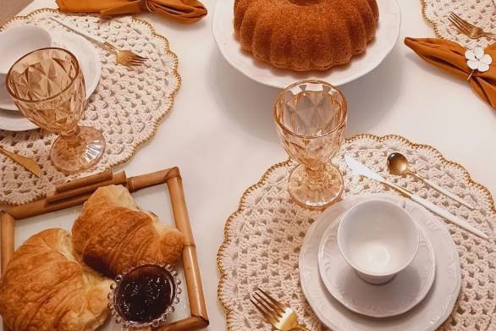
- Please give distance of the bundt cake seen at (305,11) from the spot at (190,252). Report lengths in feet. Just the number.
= 1.3
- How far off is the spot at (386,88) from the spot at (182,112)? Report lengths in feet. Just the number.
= 1.0
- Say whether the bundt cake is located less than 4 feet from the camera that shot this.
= no
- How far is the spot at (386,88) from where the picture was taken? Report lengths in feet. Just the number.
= 5.3
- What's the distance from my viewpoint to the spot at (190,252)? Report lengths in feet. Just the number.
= 4.6
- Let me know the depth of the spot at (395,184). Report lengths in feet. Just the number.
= 4.8
